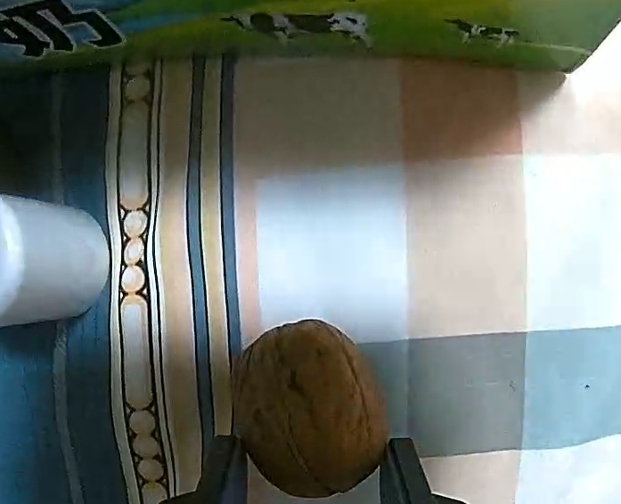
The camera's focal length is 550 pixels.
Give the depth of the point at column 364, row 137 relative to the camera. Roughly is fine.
around 5 inches

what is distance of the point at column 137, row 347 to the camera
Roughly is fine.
around 5 inches

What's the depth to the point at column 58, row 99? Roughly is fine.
around 5 inches

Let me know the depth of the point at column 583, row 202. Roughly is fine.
around 5 inches

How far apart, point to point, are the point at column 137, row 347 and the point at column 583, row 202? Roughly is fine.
around 5 inches

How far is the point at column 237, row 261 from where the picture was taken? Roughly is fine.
around 5 inches

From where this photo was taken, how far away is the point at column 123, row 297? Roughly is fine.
around 5 inches

